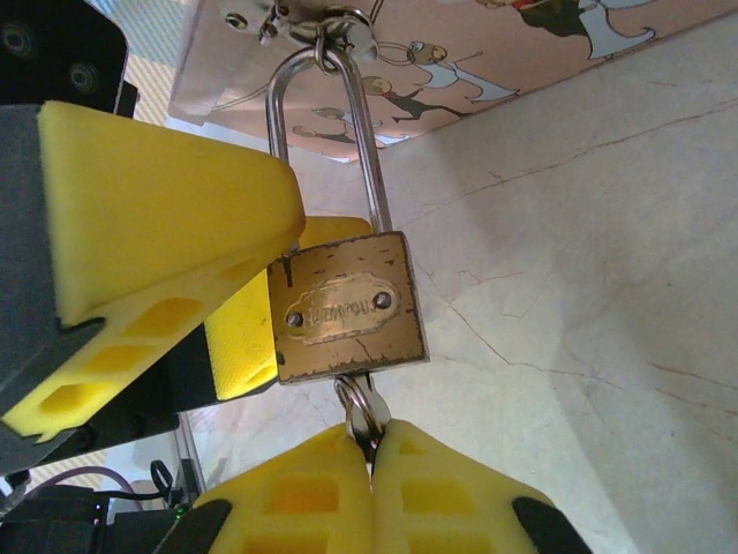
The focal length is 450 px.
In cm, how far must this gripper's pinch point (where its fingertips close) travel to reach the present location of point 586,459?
4.6

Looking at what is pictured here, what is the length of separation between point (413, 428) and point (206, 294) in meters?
0.05

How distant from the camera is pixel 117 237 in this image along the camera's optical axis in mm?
63

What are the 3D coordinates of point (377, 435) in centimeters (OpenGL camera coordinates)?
(0.3, -2.9, -8.5)

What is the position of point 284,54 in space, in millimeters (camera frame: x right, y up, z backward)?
(-20, 57, -116)

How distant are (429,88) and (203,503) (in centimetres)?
11.6

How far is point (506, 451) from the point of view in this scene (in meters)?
0.11

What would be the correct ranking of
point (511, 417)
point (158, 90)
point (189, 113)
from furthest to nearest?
point (158, 90), point (189, 113), point (511, 417)

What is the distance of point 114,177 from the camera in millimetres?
65

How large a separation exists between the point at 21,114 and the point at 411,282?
0.07 metres

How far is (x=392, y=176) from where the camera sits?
18.7cm

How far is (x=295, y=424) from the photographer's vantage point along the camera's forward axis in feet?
0.78

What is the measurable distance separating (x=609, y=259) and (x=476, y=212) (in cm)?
4.7

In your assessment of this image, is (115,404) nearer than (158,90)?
Yes

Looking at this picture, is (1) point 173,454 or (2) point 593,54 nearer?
(2) point 593,54

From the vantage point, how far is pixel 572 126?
0.364ft

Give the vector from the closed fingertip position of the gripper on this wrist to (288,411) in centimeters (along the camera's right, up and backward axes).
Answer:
(-4.3, -3.8, -15.6)

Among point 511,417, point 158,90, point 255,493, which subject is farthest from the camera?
point 158,90

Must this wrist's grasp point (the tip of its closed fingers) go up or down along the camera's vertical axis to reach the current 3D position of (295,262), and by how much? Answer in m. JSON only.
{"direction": "up", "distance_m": 0.038}

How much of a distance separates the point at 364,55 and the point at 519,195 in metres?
0.05

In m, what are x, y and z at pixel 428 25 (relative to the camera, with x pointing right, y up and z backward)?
(0.014, 0.055, -0.099)

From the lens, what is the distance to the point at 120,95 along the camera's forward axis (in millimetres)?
148

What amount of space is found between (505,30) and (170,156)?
0.07 m

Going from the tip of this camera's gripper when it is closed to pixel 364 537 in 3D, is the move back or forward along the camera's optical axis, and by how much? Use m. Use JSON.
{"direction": "back", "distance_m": 0.036}

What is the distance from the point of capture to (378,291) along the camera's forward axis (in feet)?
0.28

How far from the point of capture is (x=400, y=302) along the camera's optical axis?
3.29 inches

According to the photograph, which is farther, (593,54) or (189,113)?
(189,113)
